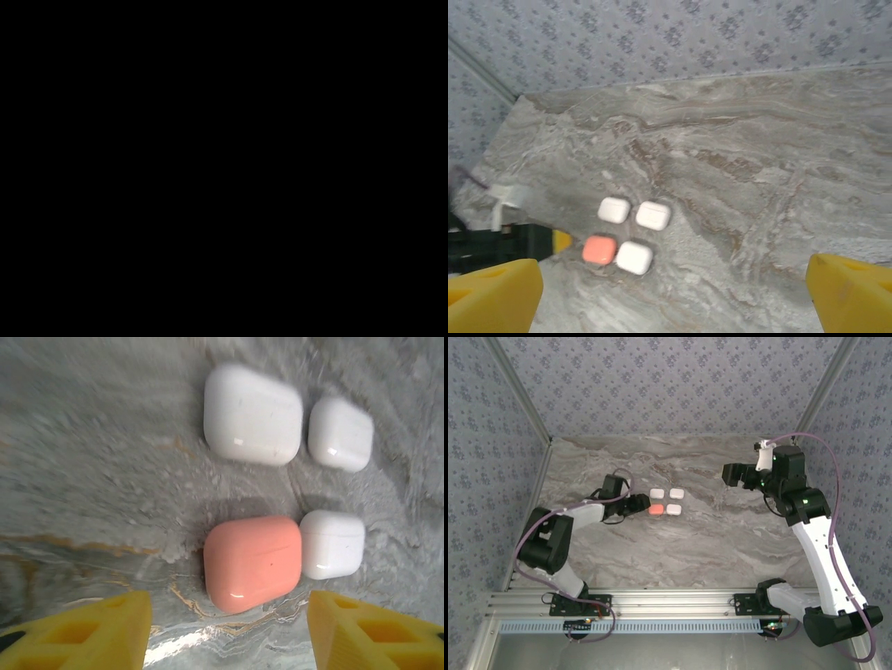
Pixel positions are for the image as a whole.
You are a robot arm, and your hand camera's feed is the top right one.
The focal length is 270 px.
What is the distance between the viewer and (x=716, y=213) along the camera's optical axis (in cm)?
44.3

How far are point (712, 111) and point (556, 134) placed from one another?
399mm

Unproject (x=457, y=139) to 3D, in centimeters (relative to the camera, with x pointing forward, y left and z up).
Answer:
(75.2, 59.9, 7.6)

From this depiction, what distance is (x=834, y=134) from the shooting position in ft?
1.459

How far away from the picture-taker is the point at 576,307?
43.9 cm

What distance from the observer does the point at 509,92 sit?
86.8cm

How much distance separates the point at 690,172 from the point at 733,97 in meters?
0.188

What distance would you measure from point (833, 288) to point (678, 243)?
1.215ft

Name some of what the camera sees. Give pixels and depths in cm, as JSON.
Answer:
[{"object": "pink case", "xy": [599, 250], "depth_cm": 45.5}]

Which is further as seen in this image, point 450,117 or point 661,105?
point 450,117

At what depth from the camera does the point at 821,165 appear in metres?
0.426

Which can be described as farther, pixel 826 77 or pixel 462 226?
pixel 826 77

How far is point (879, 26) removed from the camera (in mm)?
450

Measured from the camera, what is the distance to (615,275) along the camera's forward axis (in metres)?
0.446

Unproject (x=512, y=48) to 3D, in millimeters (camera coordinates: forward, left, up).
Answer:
(702, 415, 310)

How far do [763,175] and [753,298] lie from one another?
7.44 inches

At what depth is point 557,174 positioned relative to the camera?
61.1cm

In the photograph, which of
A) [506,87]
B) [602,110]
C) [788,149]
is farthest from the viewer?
[506,87]
